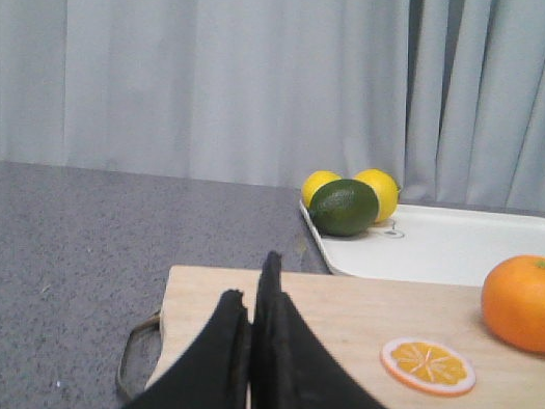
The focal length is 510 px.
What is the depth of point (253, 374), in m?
0.109
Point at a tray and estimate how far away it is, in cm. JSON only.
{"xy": [427, 244], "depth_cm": 60.2}
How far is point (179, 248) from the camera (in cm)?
51.2
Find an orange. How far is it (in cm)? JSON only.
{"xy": [535, 297], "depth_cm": 34.7}
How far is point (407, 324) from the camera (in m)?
0.379
